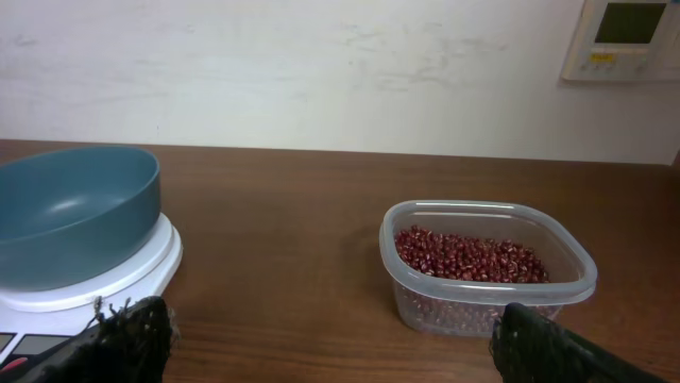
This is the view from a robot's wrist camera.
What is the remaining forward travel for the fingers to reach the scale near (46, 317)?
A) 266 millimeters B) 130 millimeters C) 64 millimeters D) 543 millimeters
B) 130 millimeters
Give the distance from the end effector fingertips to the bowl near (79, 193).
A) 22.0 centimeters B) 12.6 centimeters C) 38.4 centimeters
C) 38.4 centimeters
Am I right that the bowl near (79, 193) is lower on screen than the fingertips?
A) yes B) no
B) no
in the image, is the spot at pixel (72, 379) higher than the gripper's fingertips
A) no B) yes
A) no
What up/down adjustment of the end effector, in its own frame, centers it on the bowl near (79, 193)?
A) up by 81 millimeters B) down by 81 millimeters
B) down by 81 millimeters
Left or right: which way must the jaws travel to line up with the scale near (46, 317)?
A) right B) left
B) left
